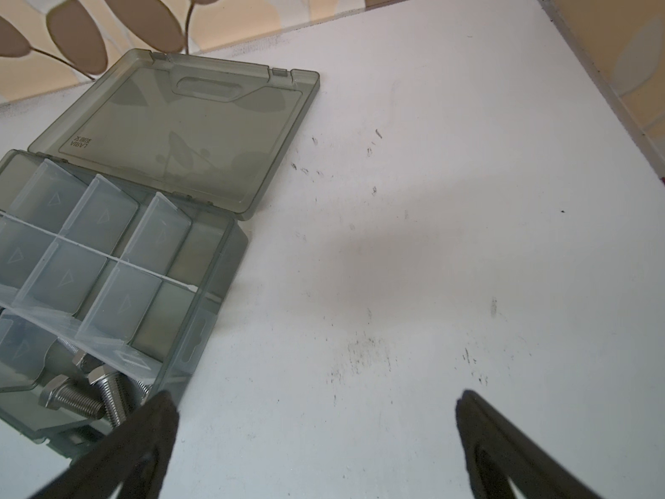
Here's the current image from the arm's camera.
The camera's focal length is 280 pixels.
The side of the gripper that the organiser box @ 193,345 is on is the left.
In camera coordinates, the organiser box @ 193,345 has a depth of twenty-three centimetres.
